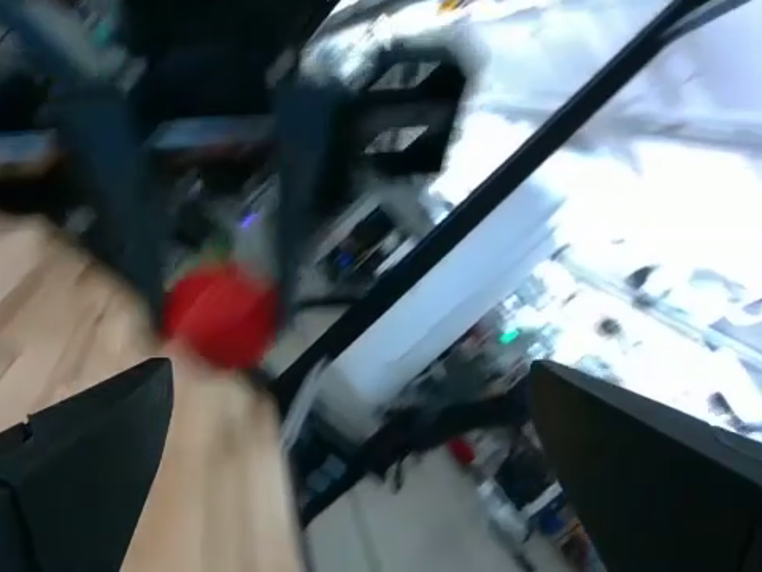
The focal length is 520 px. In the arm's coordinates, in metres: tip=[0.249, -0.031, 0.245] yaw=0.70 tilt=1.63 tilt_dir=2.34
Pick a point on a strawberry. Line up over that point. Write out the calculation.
Strawberry: pixel (219, 312)
Going straight down, the gripper lands: below the image
Gap right in the image ≈ -0.029 m
Gap up in the image ≈ 0.017 m
Image right, in the arm's axes = (cos(yaw), sin(yaw)) = (cos(0.70), sin(0.70)) = (0.765, 0.644)
Image up, in the arm's axes = (-sin(yaw), cos(yaw)) = (-0.644, 0.765)
Move = gap right × image right + gap up × image up = -0.029 × (0.765, 0.644) + 0.017 × (-0.644, 0.765) = (-0.033, -0.006) m
New position = tip + move = (0.249, -0.031) + (-0.033, -0.006) = (0.216, -0.037) m
Length of the move = √((-0.033)² + (-0.006)²) = 0.034 m
Already lined up (within 0.02 m)? 0.034 ≥ 0.02, so no
